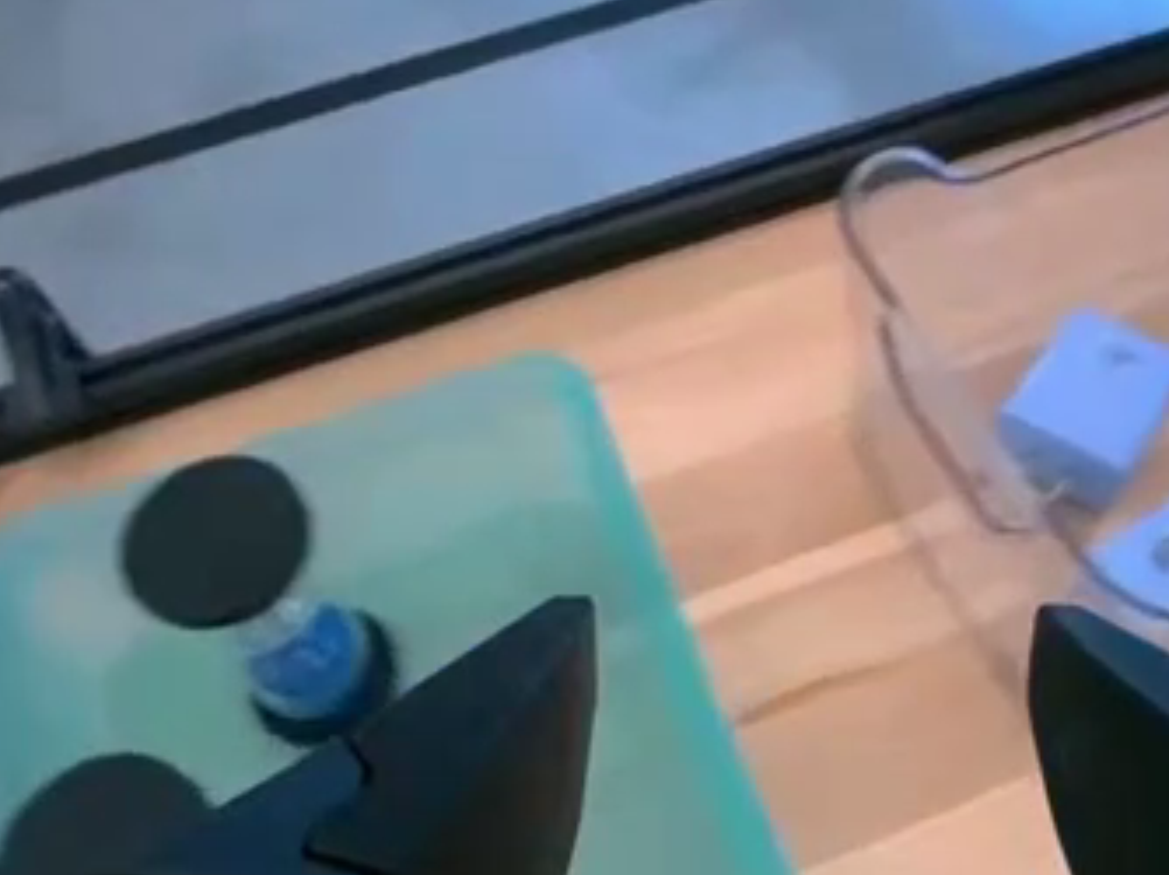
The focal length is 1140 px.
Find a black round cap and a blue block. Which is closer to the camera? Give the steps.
Black round cap: at (215, 544), depth ≈ 27.7 cm
Blue block: at (1086, 411), depth ≈ 37.6 cm
Depths: 27.7 < 37.6
Closer: black round cap
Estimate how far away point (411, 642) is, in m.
0.370
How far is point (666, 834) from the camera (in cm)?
33.4
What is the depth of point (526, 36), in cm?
186.2
